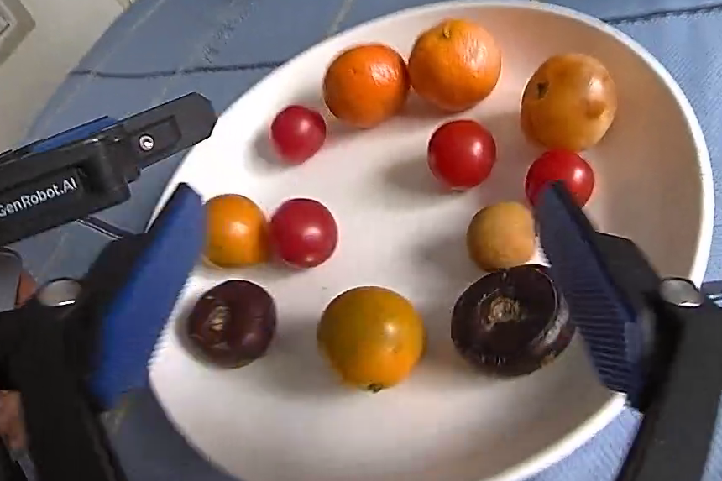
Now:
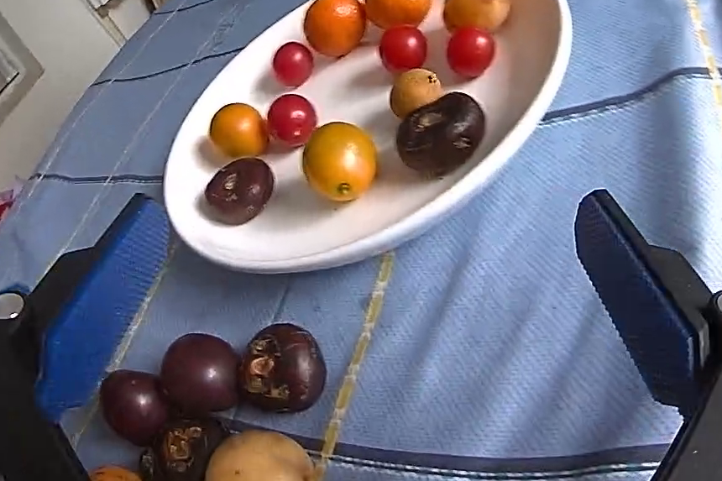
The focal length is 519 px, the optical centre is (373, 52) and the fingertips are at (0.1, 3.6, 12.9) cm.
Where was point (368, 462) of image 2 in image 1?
out of view
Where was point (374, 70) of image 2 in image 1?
[419, 165]
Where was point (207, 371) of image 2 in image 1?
out of view
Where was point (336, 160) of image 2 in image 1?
[367, 353]
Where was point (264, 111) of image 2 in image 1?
[269, 213]
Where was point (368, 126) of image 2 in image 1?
[411, 266]
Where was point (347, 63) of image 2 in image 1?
[380, 139]
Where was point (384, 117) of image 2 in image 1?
[429, 248]
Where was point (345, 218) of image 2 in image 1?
[367, 419]
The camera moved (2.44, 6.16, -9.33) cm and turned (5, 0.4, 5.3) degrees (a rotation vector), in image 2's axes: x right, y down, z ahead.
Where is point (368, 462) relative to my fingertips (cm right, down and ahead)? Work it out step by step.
Same point in image 1: out of view, so can't triangulate
Depth by eye: about 14.4 cm
Right of the camera: about -0.2 cm
Down from the camera: about 14.8 cm
Offset = (right, down, depth) - fingertips = (-0.2, 14.8, 14.4) - (0.1, 3.6, 12.9) = (-0.3, 11.2, 1.5) cm
Between the fingers? no
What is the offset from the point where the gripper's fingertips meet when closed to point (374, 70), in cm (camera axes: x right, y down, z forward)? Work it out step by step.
Same point in image 1: (419, 165)
Lens distortion: small
Without the rotation = (419, 165) rotated by (-5, -0.4, -5.3) degrees = (429, 209)
Shift in y = 209 - 70 = 139 px
Pixels from centre = 209 - 52 = 157 px
Depth = (focal length * move down - pixels from centre * move ahead) / shift = (519 * 6.16 - 157 * (-9.33)) / 139 = (3197.04 - (-1464.81)) / 139 = 4661.85 / 139 = 33.5 cm
Right of the camera = (x - centre x) * depth / focal length = (374 - 373) * 33.5 / 519 = 0.1 cm
Down from the camera = (y - centre y) * depth / focal length = (70 - 52) * 33.5 / 519 = 1.2 cm
Offset = (right, down, depth) - fingertips = (0.1, 1.2, 33.5) - (0.1, 3.6, 12.9) = (0.0, -2.4, 20.6) cm
Between the fingers? no
